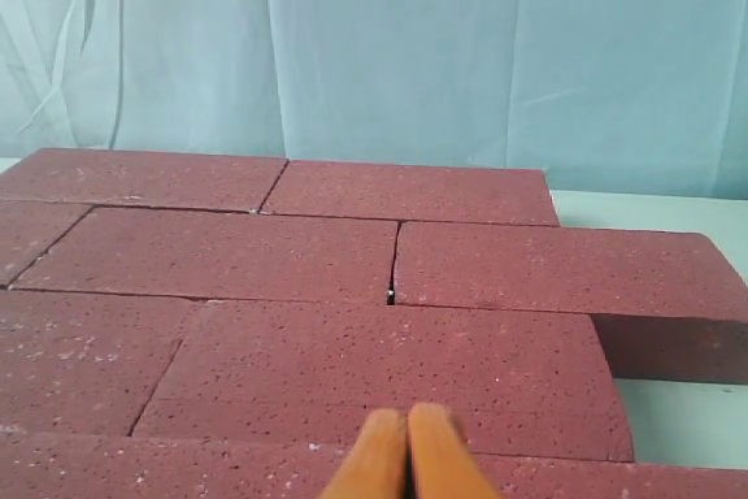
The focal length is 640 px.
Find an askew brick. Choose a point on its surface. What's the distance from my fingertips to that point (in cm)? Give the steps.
Where the fingertips would meet: pixel (410, 455), depth ≈ 12.0 cm
Askew brick: pixel (139, 252), depth ≈ 44.6 cm
Forward = object depth - fingertip depth = 44.6 - 12.0 = 32.6 cm
Right of the fingertips ≈ -18.9 cm
Down from the fingertips ≈ -5.5 cm
Total distance = √(forward² + right² + down²) = √(32.6² + (-18.9)² + (-5.5)²) = 38.1 cm
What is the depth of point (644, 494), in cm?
27.8
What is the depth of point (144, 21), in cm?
65.7
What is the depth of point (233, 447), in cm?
29.3
